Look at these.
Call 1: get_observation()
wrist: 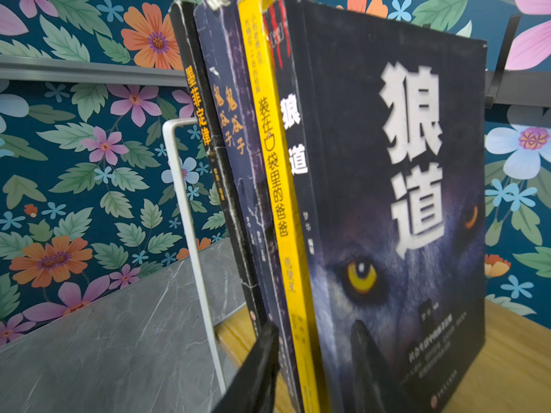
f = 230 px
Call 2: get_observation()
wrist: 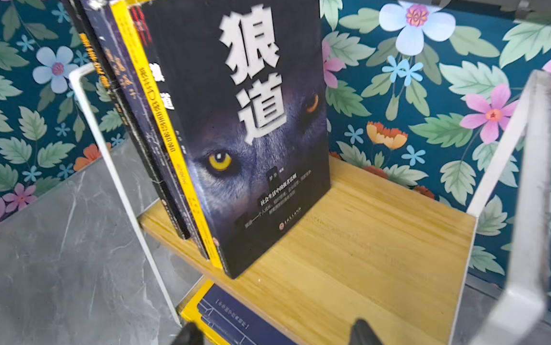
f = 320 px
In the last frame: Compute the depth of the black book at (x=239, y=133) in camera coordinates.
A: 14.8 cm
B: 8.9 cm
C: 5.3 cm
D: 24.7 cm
D: 24.7 cm
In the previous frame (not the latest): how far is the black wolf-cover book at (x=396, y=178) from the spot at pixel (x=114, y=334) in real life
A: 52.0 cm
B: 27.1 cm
A: 52.0 cm
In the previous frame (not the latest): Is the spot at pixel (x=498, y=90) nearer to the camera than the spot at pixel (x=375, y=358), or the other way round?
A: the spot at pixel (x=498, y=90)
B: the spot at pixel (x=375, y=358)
B: the spot at pixel (x=375, y=358)
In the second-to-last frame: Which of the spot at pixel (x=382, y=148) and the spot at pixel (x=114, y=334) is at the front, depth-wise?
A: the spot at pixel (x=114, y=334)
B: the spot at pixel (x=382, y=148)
B: the spot at pixel (x=382, y=148)
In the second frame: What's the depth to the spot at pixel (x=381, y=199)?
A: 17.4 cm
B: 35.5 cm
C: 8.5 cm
B: 35.5 cm
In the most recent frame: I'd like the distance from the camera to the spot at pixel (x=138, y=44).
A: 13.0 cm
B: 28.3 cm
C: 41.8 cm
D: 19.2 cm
D: 19.2 cm
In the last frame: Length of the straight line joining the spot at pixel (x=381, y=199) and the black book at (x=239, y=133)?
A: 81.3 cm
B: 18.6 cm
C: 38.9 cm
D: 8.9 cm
B: 18.6 cm
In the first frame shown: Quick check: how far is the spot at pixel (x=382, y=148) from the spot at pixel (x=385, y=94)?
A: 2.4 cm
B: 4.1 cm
A: 2.4 cm
